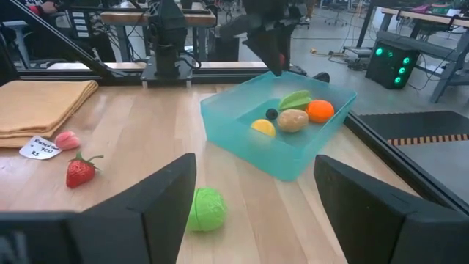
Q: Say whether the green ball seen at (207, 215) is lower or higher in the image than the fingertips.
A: lower
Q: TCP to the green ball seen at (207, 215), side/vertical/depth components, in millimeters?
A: 38 mm left / 118 mm down / 108 mm forward
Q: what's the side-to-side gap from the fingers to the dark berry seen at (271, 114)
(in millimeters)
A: 62 mm right
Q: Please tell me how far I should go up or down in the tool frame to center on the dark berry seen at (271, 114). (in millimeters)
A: 80 mm down
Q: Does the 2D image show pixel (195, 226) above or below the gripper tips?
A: below
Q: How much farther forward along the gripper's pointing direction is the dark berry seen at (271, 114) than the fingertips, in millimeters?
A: 353 mm
